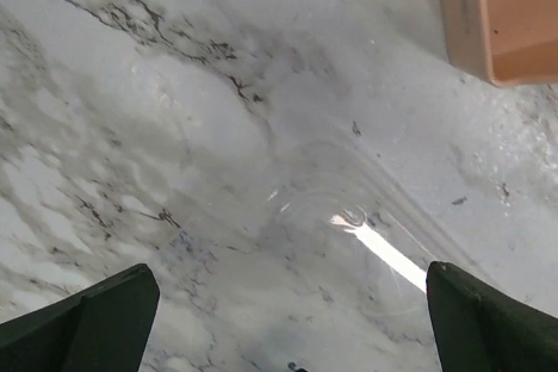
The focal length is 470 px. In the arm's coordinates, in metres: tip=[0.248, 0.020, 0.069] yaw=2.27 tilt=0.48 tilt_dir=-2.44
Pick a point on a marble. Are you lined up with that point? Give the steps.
Marble: pixel (124, 70)
Where the gripper would land: (295, 206)
Offset right in the image: about -0.065 m
Offset up in the image: about 0.057 m
Image right, in the arm's axes = (cos(yaw), sin(yaw)) = (cos(2.27), sin(2.27)) = (-0.644, 0.765)
Image up, in the arm's axes = (-sin(yaw), cos(yaw)) = (-0.765, -0.644)
Move = offset right * image right + offset up * image up = -0.065 * (-0.644, 0.765) + 0.057 * (-0.765, -0.644) = (-0.002, -0.086) m
Target = tip + move = (0.248, 0.020) + (-0.002, -0.086) = (0.246, -0.066) m
Length of the move = sqrt((-0.002)^2 + (-0.086)^2) = 0.086 m
Lined up (within 0.02 m)? 0.086 >= 0.02, so no
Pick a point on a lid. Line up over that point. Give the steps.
Lid: pixel (280, 255)
Where the gripper would land: (295, 206)
Offset right in the image: about -0.007 m
Offset up in the image: about -0.024 m
Image right, in the arm's axes = (cos(yaw), sin(yaw)) = (cos(2.27), sin(2.27)) = (-0.644, 0.765)
Image up, in the arm's axes = (-sin(yaw), cos(yaw)) = (-0.765, -0.644)
Move = offset right * image right + offset up * image up = -0.007 * (-0.644, 0.765) + (-0.024) * (-0.765, -0.644) = (0.023, 0.010) m
Target = tip + move = (0.248, 0.020) + (0.023, 0.010) = (0.271, 0.030) m
Length of the move = sqrt(0.023^2 + 0.010^2) = 0.025 m
Lined up before the move (within 0.02 m)? 0.025 >= 0.02, so no
